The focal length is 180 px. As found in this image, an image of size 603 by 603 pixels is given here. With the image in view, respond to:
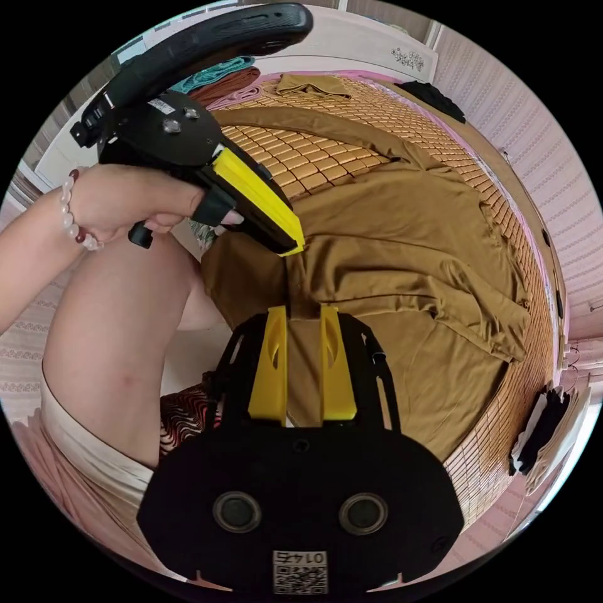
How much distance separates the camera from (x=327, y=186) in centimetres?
22.1

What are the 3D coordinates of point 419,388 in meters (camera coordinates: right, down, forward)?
(0.154, 0.105, 0.189)

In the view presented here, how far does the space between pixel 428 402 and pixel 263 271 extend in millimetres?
279

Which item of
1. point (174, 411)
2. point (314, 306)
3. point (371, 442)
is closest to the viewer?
point (371, 442)

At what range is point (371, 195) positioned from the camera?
0.217m

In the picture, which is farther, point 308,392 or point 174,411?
point 174,411

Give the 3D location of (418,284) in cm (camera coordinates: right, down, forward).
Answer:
(14.9, -3.1, 20.0)

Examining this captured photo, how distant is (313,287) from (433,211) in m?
0.253

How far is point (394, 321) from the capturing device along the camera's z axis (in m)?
0.197

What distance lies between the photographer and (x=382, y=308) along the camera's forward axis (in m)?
0.194

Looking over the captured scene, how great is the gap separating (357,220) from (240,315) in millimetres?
195

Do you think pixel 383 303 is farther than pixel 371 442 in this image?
Yes

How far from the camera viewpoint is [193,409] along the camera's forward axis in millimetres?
305

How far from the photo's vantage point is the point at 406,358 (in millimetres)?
193

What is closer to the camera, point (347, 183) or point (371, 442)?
point (371, 442)

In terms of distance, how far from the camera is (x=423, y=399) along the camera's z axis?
0.186m

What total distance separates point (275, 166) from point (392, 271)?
235 mm

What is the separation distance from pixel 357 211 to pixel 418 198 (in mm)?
133

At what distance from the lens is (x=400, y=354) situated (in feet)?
0.635

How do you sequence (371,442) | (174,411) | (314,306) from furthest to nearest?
(174,411)
(314,306)
(371,442)

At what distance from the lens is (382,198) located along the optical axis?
218 millimetres

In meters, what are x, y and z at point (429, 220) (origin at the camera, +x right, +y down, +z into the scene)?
(0.201, -0.139, 0.218)

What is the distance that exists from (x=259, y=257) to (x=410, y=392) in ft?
0.842
